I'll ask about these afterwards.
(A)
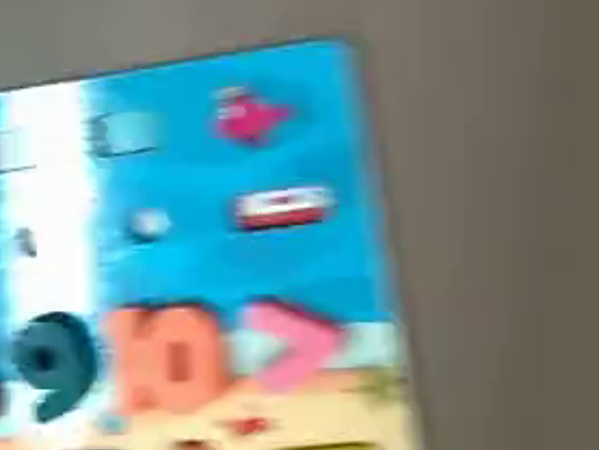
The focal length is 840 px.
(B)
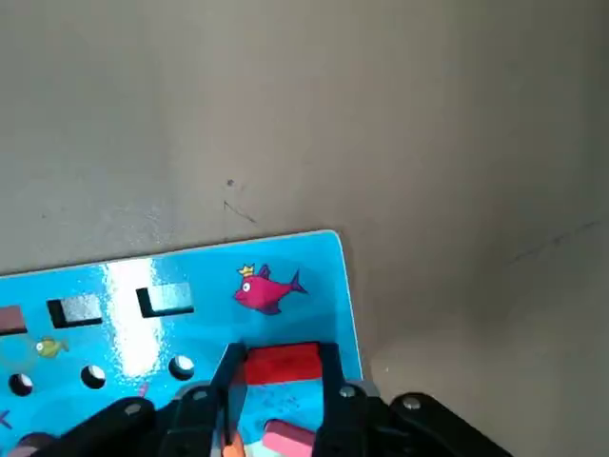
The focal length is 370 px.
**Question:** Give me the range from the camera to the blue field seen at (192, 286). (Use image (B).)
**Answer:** about 15.8 centimetres

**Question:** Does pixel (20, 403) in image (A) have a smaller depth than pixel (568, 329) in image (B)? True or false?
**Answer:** false

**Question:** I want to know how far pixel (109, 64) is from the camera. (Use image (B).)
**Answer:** about 15.0 centimetres

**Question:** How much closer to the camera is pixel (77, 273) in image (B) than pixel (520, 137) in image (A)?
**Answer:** 10.0 centimetres

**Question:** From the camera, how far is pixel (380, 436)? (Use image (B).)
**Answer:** about 9.7 centimetres

